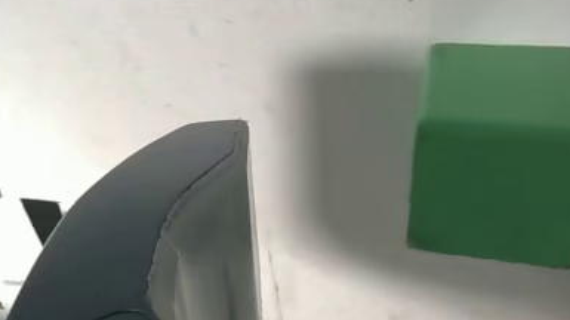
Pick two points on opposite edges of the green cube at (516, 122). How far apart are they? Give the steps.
Physical size ≈ 5.5 cm
Edges: (500, 260), (526, 47)
Apparent size = sqrt((526 - 500)^2 + (260 - 47)^2) = 215 px
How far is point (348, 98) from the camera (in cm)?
17.5
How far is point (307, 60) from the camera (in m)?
0.17
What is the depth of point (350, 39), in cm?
16.3
